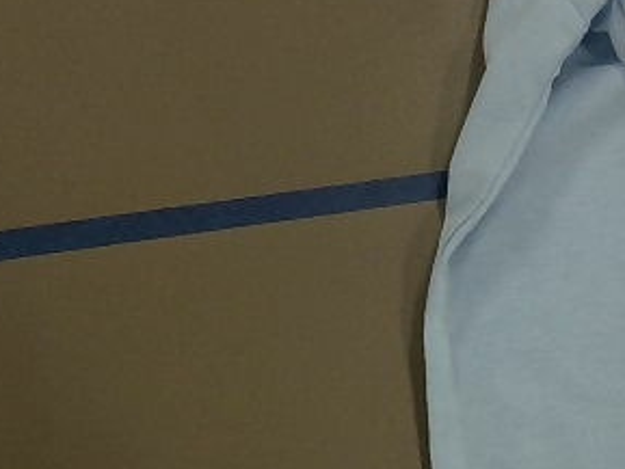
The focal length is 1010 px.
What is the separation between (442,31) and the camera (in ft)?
1.21

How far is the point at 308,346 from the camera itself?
32.6cm

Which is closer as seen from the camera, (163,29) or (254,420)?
(254,420)

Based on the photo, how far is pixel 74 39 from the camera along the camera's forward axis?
1.173 feet

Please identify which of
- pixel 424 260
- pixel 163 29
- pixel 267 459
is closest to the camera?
pixel 267 459

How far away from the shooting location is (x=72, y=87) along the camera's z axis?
0.35 meters

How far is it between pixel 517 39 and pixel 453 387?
125mm

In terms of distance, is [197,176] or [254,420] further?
[197,176]

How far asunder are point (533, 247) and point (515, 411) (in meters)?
0.06

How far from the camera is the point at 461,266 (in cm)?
33.4

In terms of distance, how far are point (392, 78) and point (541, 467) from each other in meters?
0.14

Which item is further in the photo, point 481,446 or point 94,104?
point 94,104

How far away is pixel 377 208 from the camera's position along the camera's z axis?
343 millimetres

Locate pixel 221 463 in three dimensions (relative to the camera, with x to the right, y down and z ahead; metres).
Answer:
(-0.028, 0.072, 0.312)

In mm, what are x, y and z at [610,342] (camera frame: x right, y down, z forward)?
(100, 36, 329)

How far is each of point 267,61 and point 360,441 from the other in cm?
13.6

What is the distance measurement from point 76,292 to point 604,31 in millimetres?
206

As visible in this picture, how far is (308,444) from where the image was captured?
1.036 feet

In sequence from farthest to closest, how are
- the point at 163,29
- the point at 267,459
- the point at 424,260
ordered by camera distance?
the point at 163,29 → the point at 424,260 → the point at 267,459

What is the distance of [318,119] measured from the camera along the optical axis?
0.35 metres

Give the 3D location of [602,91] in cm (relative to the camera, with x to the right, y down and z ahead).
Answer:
(10.4, -5.1, 35.9)

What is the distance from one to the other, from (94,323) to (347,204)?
92mm

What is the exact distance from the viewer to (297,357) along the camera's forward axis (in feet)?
1.06
